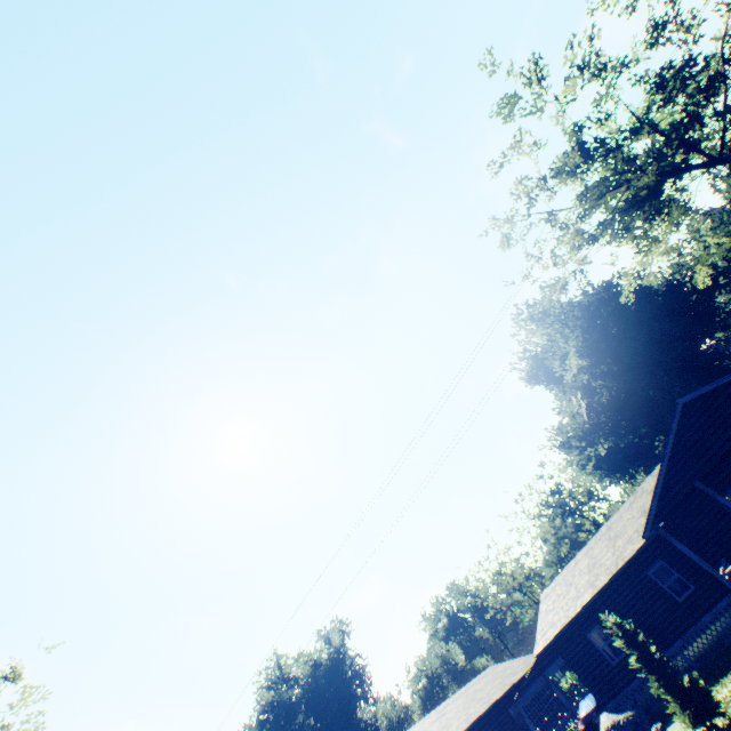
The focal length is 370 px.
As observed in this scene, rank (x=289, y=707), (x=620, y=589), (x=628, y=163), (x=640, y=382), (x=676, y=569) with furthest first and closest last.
(x=289, y=707) → (x=640, y=382) → (x=620, y=589) → (x=676, y=569) → (x=628, y=163)

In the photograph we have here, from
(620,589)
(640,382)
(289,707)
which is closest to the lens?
(620,589)

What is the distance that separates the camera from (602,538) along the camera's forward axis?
77.8ft

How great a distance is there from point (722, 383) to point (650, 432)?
28.0 meters

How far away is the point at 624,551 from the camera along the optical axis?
1983 cm

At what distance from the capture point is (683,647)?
17.9m

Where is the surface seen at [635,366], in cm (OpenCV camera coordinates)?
(2635, 6, 3566)

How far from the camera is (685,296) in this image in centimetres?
4178

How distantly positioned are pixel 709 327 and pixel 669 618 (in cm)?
3936

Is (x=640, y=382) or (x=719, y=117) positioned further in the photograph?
(x=640, y=382)

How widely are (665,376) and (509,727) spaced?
32612mm

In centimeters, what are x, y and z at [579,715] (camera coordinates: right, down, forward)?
(1327, 2169, 2264)

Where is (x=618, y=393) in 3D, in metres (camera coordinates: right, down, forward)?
(24.98, 2.76, 36.09)

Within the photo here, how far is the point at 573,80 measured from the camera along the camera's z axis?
51.6ft

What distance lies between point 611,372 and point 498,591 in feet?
168

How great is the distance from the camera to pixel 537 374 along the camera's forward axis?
46000 millimetres

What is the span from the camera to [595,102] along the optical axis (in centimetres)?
1562

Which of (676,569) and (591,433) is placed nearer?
(676,569)

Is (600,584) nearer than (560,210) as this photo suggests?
No

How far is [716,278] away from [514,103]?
43363 millimetres

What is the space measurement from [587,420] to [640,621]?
20581 millimetres

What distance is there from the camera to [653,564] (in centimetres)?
1920

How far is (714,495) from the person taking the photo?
1470cm
